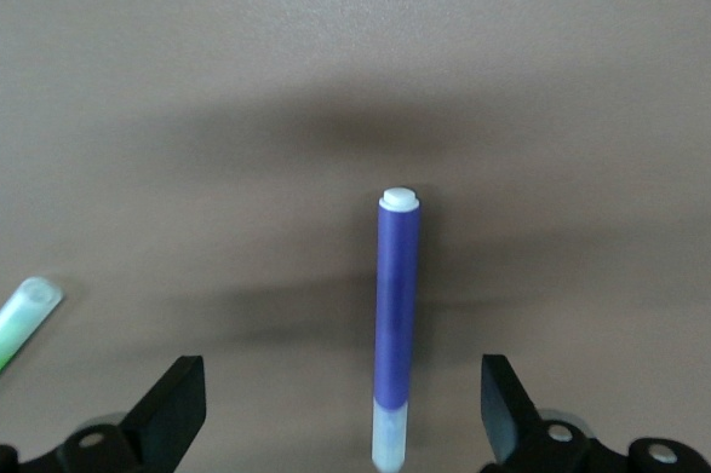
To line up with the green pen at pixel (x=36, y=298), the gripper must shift left.
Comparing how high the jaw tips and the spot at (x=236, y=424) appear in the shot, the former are higher.
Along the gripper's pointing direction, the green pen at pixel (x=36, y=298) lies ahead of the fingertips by 32 millimetres.
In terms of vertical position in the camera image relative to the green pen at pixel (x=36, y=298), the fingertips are further down.
